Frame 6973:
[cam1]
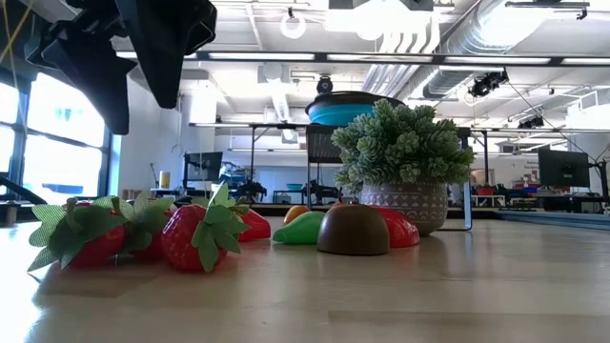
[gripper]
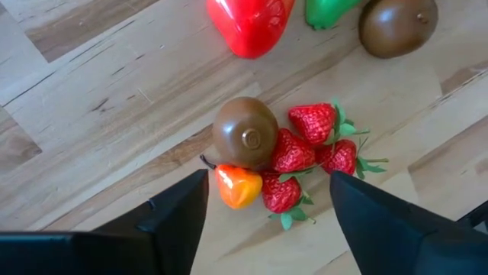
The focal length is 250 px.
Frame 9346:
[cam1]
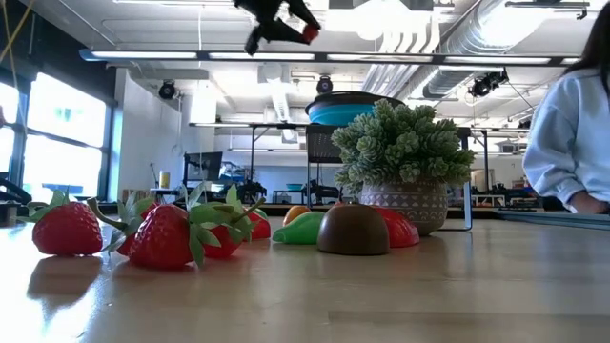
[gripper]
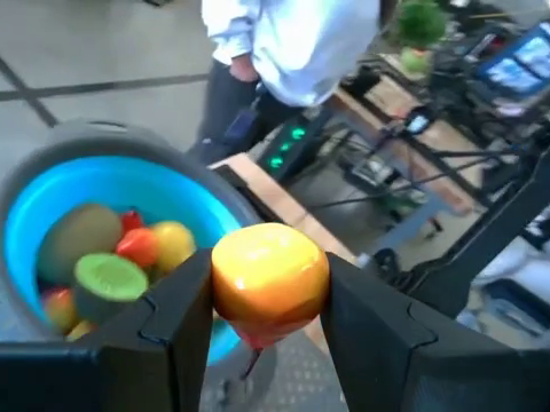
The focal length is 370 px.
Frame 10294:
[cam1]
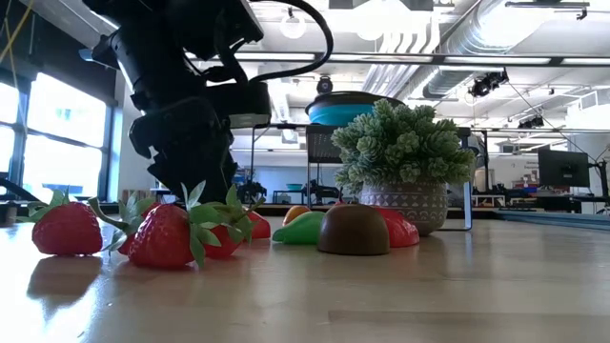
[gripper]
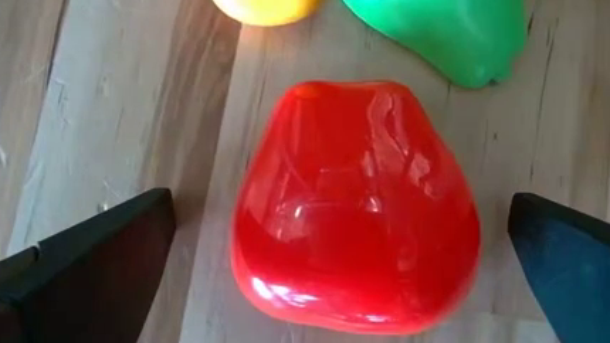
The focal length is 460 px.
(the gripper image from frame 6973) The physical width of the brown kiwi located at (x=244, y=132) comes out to 4.4 centimeters.
